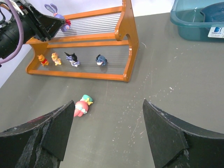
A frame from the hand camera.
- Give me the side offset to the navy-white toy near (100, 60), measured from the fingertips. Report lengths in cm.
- left 3.4 centimeters
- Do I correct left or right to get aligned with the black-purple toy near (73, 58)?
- left
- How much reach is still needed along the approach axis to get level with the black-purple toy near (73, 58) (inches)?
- 13.2 inches
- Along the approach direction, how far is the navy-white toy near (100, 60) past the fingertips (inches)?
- 11.8 inches
